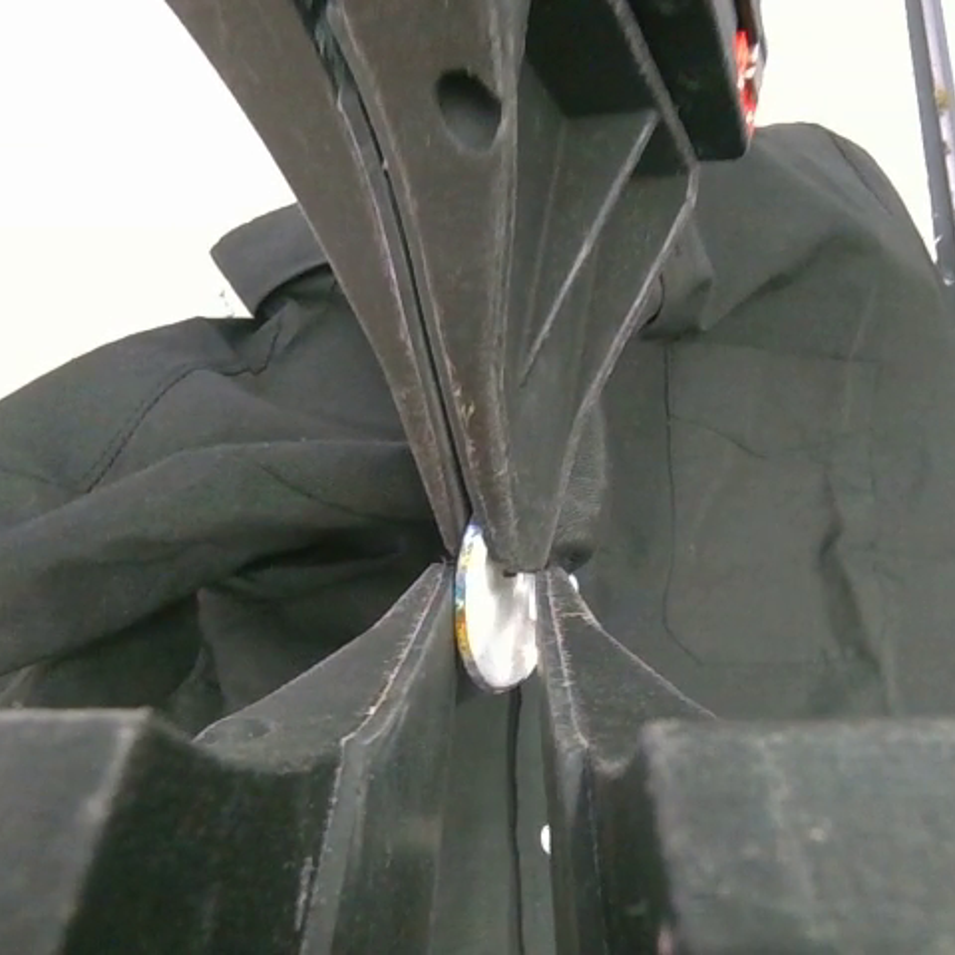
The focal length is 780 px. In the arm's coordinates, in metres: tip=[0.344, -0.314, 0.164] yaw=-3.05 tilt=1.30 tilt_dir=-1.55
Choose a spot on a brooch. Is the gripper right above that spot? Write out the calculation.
Brooch: at (494, 621)
Spot straight below the gripper: (497, 585)
Error right in the picture: about -0.001 m
Error up in the picture: about -0.008 m
Picture right, in the arm's axes = (cos(yaw), sin(yaw)) = (cos(-3.05), sin(-3.05)) = (-0.996, -0.091)
Picture up, in the arm's axes = (-sin(yaw), cos(yaw)) = (0.091, -0.996)
Move = error right * picture right + error up * picture up = -0.001 * (-0.996, -0.091) + (-0.008) * (0.091, -0.996) = (0.000, 0.008) m
Target = tip + move = (0.344, -0.314) + (0.000, 0.008) = (0.344, -0.306) m
Length of the move = sqrt(0.000^2 + 0.008^2) = 0.008 m
Lined up (within 0.02 m)? 0.008 < 0.02, so yes
